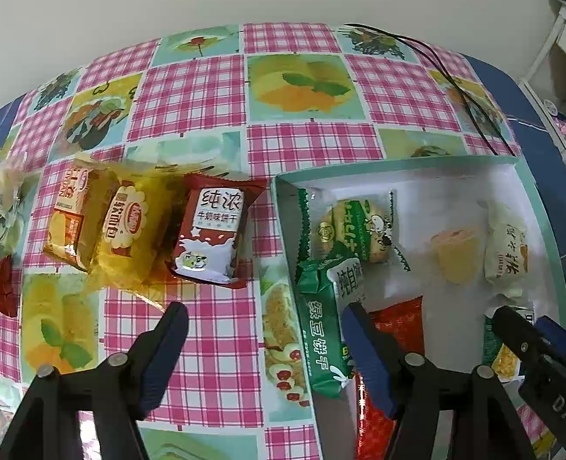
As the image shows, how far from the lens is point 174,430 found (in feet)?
0.461

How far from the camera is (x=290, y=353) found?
0.551ft

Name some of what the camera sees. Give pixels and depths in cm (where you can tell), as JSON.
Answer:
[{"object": "brown-red milk biscuit pack", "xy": [213, 230], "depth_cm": 17.1}, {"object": "clear bagged bun", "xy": [2, 186]}, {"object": "green biscuit pack", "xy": [322, 325], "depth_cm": 13.5}, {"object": "teal-edged white box", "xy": [395, 163], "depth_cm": 19.4}, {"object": "orange pack", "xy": [72, 213], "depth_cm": 16.2}, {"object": "yellow pack", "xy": [130, 221], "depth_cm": 14.9}]

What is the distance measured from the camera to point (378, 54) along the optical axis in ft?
0.933

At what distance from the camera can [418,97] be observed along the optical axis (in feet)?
0.843

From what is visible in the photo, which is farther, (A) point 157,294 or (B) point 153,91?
(B) point 153,91

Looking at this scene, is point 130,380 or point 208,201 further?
point 208,201

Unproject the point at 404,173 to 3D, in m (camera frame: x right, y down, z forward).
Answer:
(0.103, -0.047, 0.206)

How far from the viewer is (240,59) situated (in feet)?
0.872

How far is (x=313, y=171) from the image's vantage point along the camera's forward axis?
185 millimetres

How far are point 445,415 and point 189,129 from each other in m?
0.338

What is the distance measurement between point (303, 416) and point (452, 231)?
19.1 centimetres

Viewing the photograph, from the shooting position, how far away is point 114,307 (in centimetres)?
17.2

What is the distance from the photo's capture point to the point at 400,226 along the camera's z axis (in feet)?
0.657

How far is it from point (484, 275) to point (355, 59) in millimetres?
278

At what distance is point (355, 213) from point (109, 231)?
0.165 m

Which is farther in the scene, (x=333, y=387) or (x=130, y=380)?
(x=333, y=387)

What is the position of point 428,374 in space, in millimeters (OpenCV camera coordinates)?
(47, 45, 67)
